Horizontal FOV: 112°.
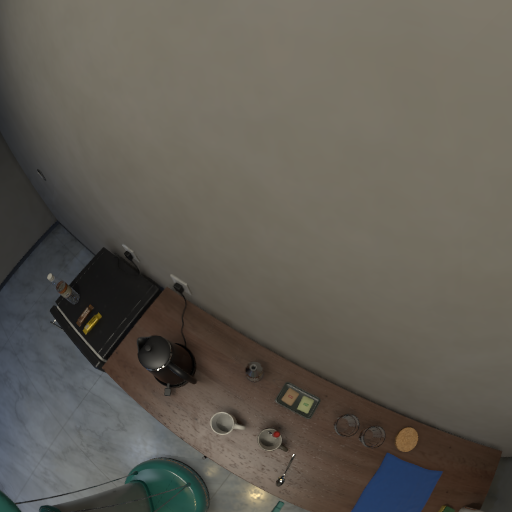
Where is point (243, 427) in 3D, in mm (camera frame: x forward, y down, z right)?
(735, 564, -41)

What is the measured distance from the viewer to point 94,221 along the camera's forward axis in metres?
1.163

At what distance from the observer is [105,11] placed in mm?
215

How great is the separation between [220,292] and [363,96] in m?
0.684

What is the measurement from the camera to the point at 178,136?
14.20 inches

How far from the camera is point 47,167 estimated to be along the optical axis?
1.043m

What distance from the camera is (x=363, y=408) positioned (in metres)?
0.807

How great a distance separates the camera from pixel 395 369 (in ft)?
1.762

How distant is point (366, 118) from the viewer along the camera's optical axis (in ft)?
0.662

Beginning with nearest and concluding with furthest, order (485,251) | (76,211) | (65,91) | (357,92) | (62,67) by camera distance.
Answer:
(357,92) < (485,251) < (62,67) < (65,91) < (76,211)

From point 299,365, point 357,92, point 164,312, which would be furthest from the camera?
point 164,312

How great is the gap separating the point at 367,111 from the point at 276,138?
111mm

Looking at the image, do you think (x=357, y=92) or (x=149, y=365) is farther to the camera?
(x=149, y=365)

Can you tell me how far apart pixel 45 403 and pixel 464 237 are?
8.718 feet

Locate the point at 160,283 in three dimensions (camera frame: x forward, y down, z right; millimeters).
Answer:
(1233, 136, -472)

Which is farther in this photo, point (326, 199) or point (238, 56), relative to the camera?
point (326, 199)

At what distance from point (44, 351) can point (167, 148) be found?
7.983 feet

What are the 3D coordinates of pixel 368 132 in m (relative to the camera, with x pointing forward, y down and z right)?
(0.211, -0.116, 0.105)

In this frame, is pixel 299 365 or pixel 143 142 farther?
pixel 299 365

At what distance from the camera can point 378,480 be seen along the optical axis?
62.9cm

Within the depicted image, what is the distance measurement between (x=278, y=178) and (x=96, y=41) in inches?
15.23

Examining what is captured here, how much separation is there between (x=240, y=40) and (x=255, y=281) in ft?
1.563

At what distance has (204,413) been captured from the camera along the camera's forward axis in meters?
0.826
